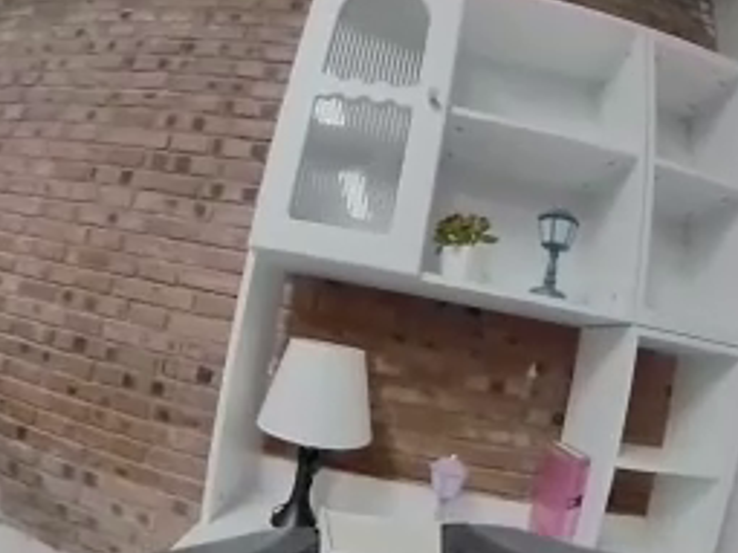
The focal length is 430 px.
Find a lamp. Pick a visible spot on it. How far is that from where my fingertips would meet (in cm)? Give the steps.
Where the fingertips would meet: at (404, 502), depth ≈ 11.0 cm
Lamp: at (314, 409), depth ≈ 72.5 cm
Forward = object depth - fingertip depth = 72.5 - 11.0 = 61.5 cm
Right of the fingertips ≈ -11.1 cm
Down from the fingertips ≈ 13.0 cm
Distance = sqrt(forward^2 + right^2 + down^2) = sqrt(61.5^2 + (-11.1)^2 + 13.0^2) = 63.8 cm
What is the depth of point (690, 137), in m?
0.981
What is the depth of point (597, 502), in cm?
70.7
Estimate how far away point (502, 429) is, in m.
1.019
